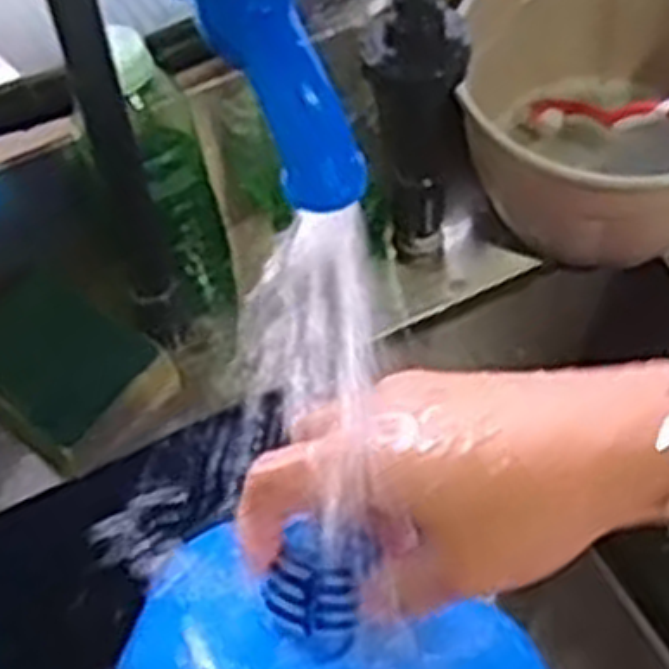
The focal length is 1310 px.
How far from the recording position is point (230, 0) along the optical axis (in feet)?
0.97

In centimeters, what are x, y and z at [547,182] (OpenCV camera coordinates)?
(10.4, -7.4, 63.2)

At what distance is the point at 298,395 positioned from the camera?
394 millimetres

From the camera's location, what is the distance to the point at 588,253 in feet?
2.21

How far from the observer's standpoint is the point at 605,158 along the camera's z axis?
0.70 m

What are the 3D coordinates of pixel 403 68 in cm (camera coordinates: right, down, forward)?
(3.2, -12.2, 60.3)

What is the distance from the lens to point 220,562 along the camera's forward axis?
0.45 m

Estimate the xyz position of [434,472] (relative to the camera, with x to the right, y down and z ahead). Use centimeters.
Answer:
(2.8, 3.9, 36.7)

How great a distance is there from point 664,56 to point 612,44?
0.03 meters

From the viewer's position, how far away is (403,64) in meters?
0.60

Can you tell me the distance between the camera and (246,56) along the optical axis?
302 mm

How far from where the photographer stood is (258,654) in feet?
1.43

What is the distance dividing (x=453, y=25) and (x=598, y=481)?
31.3cm

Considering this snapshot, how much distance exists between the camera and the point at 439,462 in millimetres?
368
